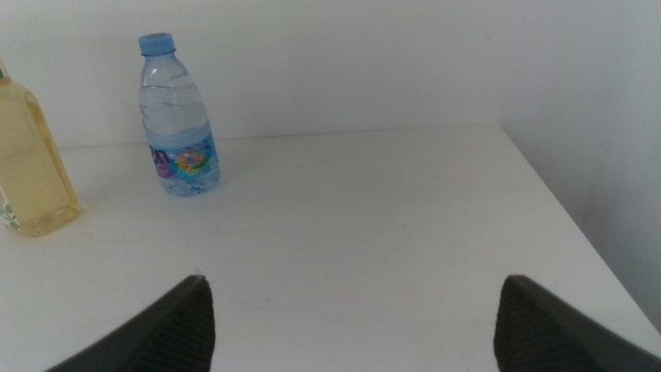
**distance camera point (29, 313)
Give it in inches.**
14.6

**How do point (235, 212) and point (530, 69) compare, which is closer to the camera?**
point (235, 212)

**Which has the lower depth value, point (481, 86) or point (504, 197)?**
point (504, 197)

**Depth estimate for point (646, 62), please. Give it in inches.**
21.4

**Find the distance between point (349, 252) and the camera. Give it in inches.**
16.3

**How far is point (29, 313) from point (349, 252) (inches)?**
10.4

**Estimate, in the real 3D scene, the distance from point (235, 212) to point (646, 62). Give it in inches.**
19.7

